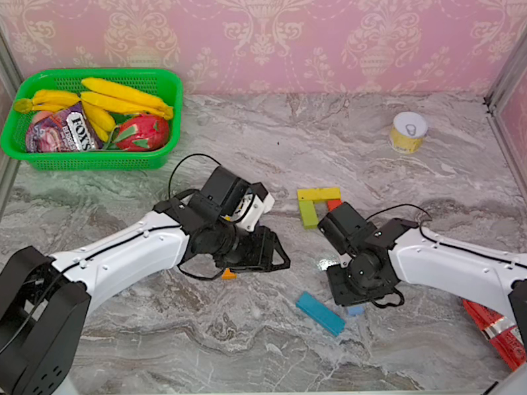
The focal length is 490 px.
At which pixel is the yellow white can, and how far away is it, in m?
(408, 128), 1.099 m
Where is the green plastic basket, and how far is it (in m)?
(15, 133), 1.072 m
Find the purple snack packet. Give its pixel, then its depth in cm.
(70, 131), 107.4 cm
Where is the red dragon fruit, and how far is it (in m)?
(139, 132), 1.048 m
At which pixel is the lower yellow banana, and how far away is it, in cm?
(102, 124), 111.3 cm
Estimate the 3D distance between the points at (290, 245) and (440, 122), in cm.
50.8
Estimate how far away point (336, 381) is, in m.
0.820
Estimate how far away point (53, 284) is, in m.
0.469
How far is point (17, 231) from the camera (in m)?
1.003
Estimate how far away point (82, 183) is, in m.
1.075
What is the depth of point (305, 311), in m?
0.891
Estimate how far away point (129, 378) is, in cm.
82.7
